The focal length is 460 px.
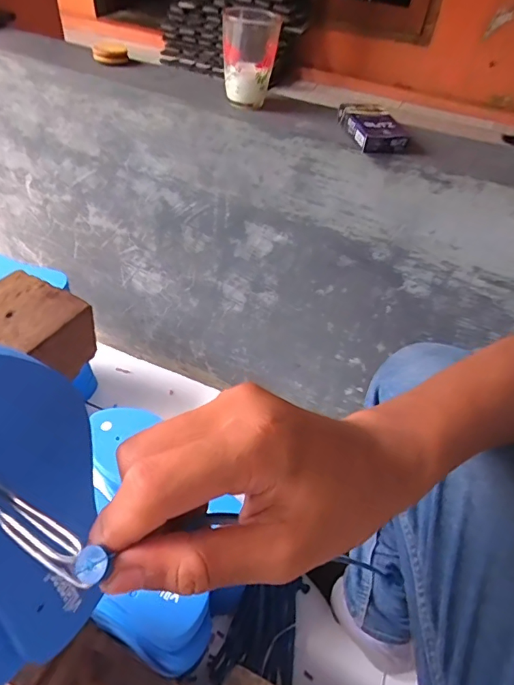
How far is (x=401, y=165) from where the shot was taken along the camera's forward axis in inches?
19.99

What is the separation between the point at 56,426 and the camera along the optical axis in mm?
194

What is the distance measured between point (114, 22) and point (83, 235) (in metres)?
1.74

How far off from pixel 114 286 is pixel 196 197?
0.935 ft

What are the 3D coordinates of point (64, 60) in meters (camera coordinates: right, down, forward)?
(-0.283, -0.414, 0.667)

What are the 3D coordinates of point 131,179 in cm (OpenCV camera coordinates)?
(-18.5, -23.9, 67.0)

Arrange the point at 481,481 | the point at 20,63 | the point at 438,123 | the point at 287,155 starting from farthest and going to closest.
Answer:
the point at 438,123 → the point at 20,63 → the point at 287,155 → the point at 481,481

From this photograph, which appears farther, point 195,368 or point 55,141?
point 195,368

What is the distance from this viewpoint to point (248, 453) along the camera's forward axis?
15.4cm

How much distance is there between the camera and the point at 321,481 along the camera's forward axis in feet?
0.55

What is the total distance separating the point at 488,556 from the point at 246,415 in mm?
289

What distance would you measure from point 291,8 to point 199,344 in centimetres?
171.0

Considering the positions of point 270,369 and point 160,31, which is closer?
point 270,369

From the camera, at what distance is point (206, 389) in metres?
0.90

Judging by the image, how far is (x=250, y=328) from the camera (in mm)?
774

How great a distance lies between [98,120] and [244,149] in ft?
0.74

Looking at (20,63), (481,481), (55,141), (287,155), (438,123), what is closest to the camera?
(481,481)

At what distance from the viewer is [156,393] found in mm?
889

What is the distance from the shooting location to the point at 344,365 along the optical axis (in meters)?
0.73

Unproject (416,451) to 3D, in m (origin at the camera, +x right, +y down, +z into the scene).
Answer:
(0.076, 0.052, 0.219)

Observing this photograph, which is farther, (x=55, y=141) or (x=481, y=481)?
(x=55, y=141)

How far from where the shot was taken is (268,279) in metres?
0.69

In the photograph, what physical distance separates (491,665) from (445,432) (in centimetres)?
24.9
